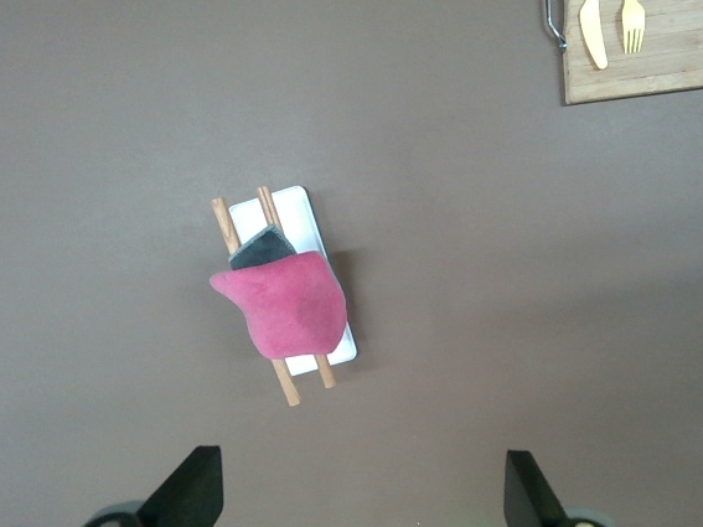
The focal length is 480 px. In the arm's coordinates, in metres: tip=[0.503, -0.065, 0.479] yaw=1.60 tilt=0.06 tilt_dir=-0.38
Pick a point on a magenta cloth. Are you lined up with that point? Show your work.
Magenta cloth: pixel (290, 299)
Going straight down, the gripper lands at: (397, 290)
Error right in the picture ≈ -0.098 m
Error up in the picture ≈ 0.017 m
Picture right, in the arm's axes = (cos(yaw), sin(yaw)) = (cos(1.60), sin(1.60)) = (-0.029, 1.000)
Picture up, in the arm's axes = (-sin(yaw), cos(yaw)) = (-1.000, -0.029)
Move = error right × picture right + error up × picture up = -0.098 × (-0.029, 1.000) + 0.017 × (-1.000, -0.029) = (-0.014, -0.098) m
New position = tip + move = (0.503, -0.065) + (-0.014, -0.098) = (0.489, -0.163) m
Length of the move = √((-0.014)² + (-0.098)²) = 0.099 m
Lined up (within 0.02 m)? 0.099 ≥ 0.02, so no
